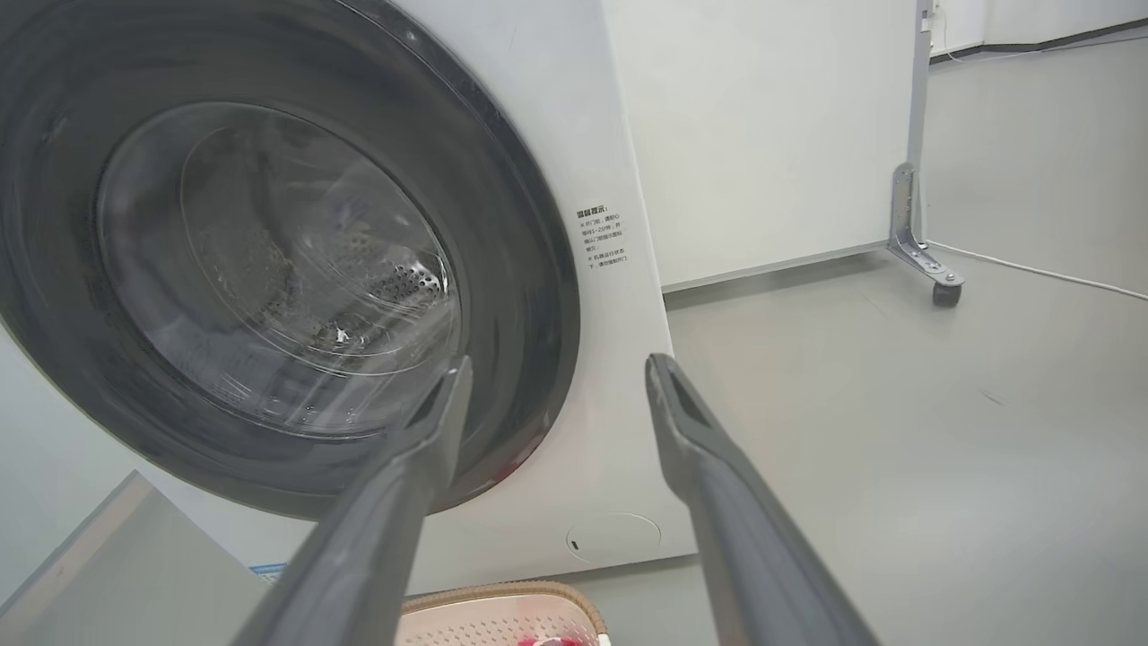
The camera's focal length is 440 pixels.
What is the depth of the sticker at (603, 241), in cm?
33.2
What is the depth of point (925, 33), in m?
0.745
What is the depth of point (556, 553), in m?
0.555
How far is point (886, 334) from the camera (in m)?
0.854
